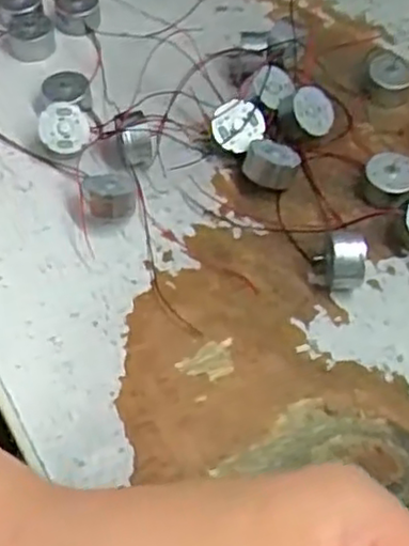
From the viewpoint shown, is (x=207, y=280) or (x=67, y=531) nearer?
(x=67, y=531)

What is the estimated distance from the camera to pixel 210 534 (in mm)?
163

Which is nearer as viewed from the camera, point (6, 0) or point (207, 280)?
point (207, 280)

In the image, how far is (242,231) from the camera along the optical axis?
32.4 centimetres

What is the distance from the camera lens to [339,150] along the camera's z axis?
13.86 inches

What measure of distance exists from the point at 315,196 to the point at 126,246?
0.09 metres

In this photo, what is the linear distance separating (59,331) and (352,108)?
0.604 feet

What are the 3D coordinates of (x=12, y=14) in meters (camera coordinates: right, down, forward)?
(-0.102, -0.138, 0.383)

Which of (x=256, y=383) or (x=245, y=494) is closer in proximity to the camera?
(x=245, y=494)

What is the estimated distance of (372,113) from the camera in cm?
36.5

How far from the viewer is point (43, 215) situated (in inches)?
12.80

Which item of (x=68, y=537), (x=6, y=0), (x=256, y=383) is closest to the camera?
(x=68, y=537)

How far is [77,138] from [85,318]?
9.0 cm

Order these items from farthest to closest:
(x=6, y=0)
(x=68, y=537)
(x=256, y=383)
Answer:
(x=6, y=0) → (x=256, y=383) → (x=68, y=537)

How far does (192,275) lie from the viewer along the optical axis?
1.023 feet

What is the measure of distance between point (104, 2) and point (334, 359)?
241 millimetres

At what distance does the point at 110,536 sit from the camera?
16.4cm

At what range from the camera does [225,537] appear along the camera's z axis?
0.16 metres

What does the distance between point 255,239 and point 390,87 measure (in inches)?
4.42

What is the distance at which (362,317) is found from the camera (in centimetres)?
30.3

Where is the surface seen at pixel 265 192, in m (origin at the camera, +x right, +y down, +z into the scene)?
(0.027, -0.036, 0.333)

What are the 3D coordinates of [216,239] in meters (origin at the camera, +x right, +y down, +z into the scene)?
(0.005, -0.015, 0.322)

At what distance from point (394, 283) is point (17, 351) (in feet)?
0.52
